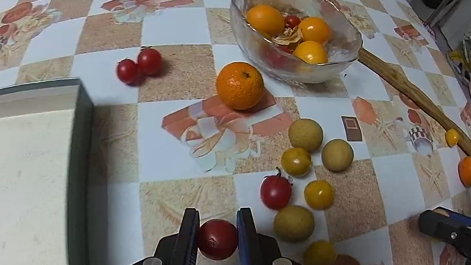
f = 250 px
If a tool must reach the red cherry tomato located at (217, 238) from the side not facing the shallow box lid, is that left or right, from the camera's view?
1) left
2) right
2) right
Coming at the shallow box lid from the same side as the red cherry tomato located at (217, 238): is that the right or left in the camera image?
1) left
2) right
2) right
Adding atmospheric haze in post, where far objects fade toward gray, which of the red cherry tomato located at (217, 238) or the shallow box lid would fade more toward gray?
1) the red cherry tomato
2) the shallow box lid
2) the shallow box lid
